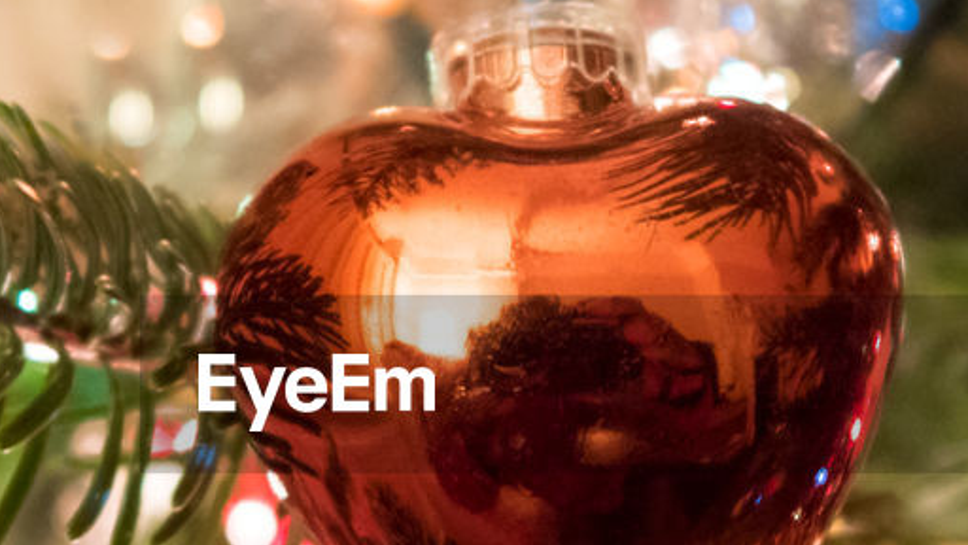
Kindly provide the distance between point [513, 534] and the ornament metal cap @ [539, 61]. Use inches. Number only. 1.6
Does the ornament metal cap sit beyond the 9.5 inches mark from the camera? Reply YES or NO. NO.
What is the distance between the camera and point [411, 464], in inches? Number only. 4.6
is point [715, 197] further away than 3 inches from cam
Reply YES or NO. YES.
